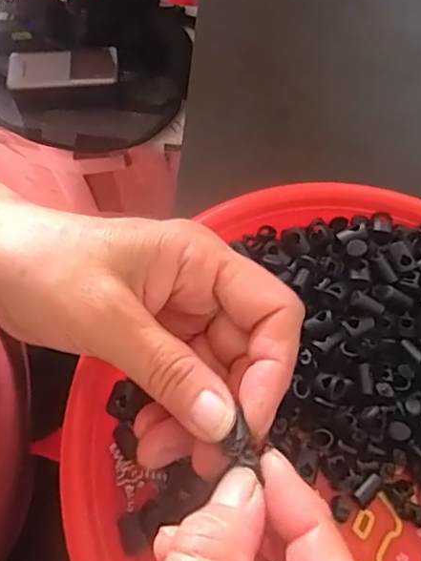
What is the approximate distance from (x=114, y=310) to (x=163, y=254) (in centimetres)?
2.8

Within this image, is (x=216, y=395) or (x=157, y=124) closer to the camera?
(x=216, y=395)

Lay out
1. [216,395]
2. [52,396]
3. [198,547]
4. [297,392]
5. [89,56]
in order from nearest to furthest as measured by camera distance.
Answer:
1. [198,547]
2. [216,395]
3. [297,392]
4. [52,396]
5. [89,56]

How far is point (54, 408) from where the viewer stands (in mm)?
521

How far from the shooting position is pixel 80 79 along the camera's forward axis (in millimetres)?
651

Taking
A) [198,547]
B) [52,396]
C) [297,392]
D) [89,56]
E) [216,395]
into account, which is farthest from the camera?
[89,56]

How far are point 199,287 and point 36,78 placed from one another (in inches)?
20.87

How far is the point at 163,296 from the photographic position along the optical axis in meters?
0.21

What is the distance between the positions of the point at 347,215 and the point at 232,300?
123 millimetres

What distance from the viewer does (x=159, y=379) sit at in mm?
200

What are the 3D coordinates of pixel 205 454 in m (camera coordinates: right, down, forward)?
(-0.002, 0.056, 0.202)

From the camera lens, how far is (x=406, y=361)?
27.6 cm

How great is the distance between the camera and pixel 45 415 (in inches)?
20.43

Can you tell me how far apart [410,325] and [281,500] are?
0.439 ft

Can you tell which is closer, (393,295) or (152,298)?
(152,298)

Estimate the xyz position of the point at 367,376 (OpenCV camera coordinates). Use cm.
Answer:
(7.0, 4.1, 27.2)

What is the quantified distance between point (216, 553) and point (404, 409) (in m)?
0.14

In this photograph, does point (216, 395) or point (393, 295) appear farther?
point (393, 295)

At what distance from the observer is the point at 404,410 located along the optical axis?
269 millimetres

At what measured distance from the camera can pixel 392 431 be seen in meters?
0.27

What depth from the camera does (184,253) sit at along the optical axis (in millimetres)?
209

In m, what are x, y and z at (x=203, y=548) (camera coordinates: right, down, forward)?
(-0.002, 0.067, 0.160)

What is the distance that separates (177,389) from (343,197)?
152 mm
